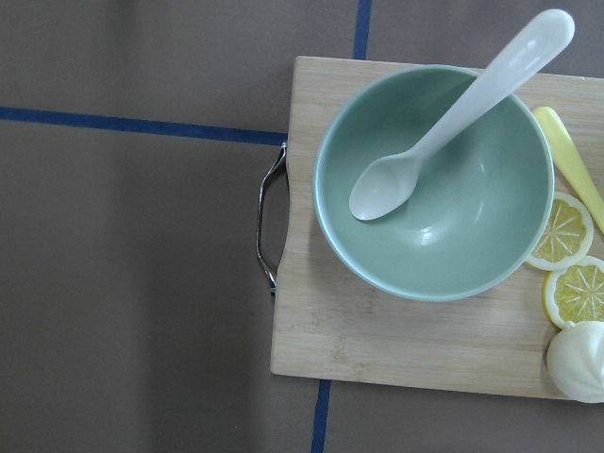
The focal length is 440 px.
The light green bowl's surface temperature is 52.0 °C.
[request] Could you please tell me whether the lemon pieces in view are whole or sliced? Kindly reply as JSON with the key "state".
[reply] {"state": "sliced"}
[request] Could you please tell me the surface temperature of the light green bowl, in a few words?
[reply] It is 52.0 °C.
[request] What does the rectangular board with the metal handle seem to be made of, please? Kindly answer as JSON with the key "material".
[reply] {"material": "wood"}
[request] Depth check: is the lemon slices at pixel (564, 232) in front of the spoon at pixel (452, 122) from the camera's point of view? Write 1 for yes and 0 for no.
[reply] 0
[request] How far is it from point (260, 409) over to point (376, 393) (metres)? Just the number.
[reply] 0.092
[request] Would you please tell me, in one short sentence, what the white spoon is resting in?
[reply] The white spoon is resting in the light green bowl.
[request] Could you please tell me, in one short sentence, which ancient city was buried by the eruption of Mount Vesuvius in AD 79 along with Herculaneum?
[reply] Pompeii was buried along with Herculaneum by the eruption.
